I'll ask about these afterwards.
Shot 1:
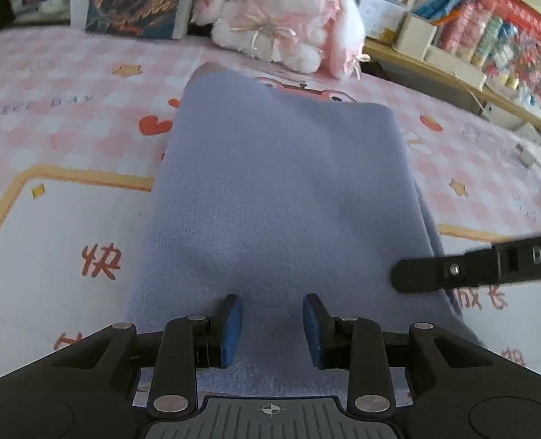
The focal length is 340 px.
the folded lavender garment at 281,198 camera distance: 18.5 cm
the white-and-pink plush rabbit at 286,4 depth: 37.1 cm
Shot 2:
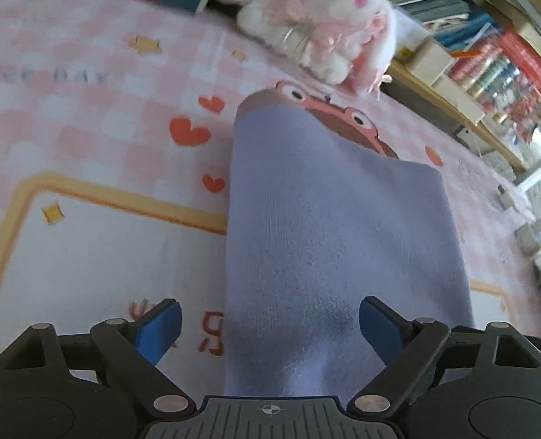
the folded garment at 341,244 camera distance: 18.2 cm
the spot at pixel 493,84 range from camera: 52.0 cm
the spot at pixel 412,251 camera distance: 20.5 cm
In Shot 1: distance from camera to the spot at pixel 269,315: 14.8 cm
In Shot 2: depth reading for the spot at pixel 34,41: 23.1 cm
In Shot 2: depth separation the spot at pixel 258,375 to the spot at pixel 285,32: 23.1 cm
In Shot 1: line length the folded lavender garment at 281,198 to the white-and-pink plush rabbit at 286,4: 31.7 cm
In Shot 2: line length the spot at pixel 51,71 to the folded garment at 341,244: 26.2 cm
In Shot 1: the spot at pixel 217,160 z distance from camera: 19.5 cm
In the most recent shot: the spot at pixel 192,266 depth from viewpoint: 19.8 cm
